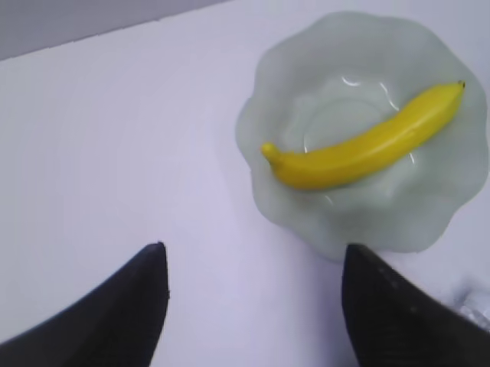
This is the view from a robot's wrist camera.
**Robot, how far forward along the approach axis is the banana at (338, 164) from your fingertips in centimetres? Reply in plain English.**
Around 21.9 cm to go.

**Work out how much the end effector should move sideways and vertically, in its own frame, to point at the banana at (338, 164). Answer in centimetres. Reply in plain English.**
You'd move 7.9 cm to the right and 4.2 cm down.

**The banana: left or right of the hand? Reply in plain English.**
The banana? right.

